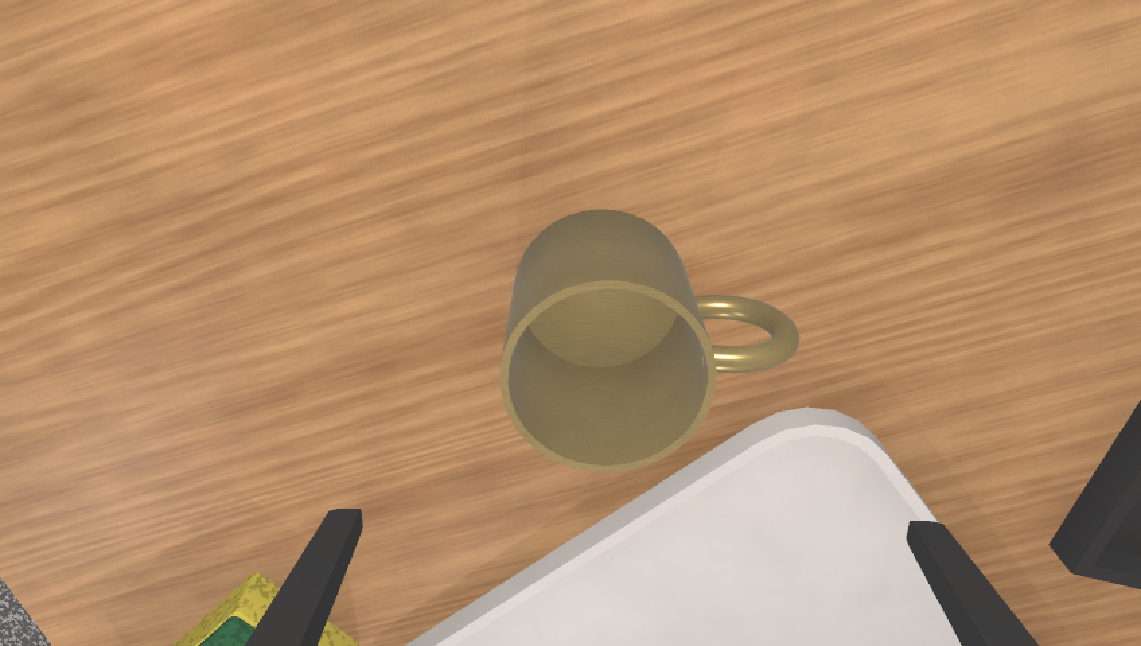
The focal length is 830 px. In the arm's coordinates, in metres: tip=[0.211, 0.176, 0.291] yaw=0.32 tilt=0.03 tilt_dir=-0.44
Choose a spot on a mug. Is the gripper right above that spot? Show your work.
Mug: pixel (619, 345)
Where the gripper would land: (599, 207)
Gap right in the image ≈ 0.011 m
Gap up in the image ≈ -0.062 m
Image right, in the arm's axes = (cos(yaw), sin(yaw)) = (cos(0.32), sin(0.32)) = (0.949, 0.315)
Image up, in the arm's axes = (-sin(yaw), cos(yaw)) = (-0.315, 0.949)
Move = gap right × image right + gap up × image up = 0.011 × (0.949, 0.315) + (-0.062) × (-0.315, 0.949) = (0.030, -0.055) m
New position = tip + move = (0.211, 0.176) + (0.030, -0.055) = (0.241, 0.121) m
Distance to move = √(0.030² + (-0.055)²) = 0.063 m
Lined up (within 0.02 m)? 0.063 ≥ 0.02, so no
